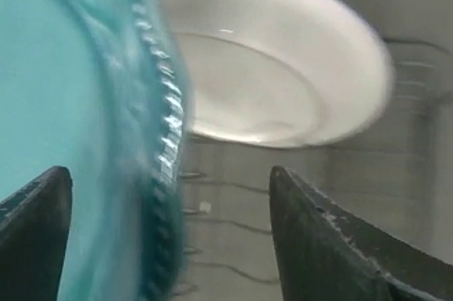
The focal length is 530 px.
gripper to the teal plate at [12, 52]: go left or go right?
Left, I think.
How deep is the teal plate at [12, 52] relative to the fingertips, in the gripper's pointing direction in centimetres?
Roughly 6.1 cm ahead of the tips.
